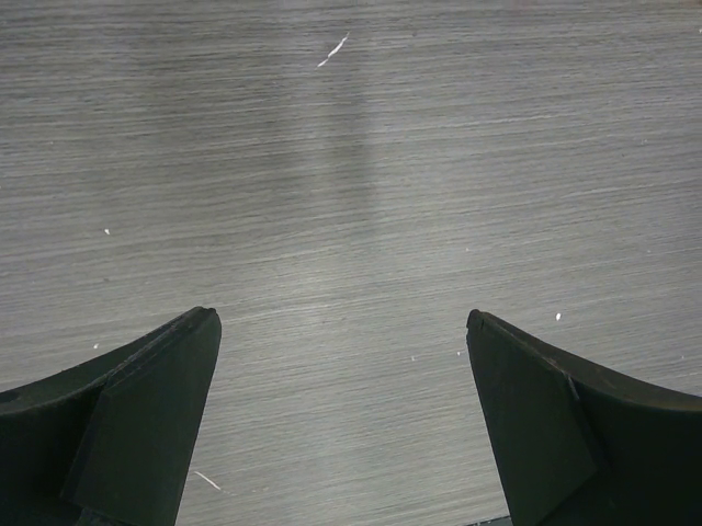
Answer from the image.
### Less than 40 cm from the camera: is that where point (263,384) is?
yes

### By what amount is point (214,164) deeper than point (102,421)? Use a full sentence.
Seen from the camera, point (214,164) lies further off than point (102,421) by about 16.1 cm.

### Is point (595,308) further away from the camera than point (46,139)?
yes

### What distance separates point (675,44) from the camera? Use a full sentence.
The distance between the lens and point (675,44) is 26.7 cm.

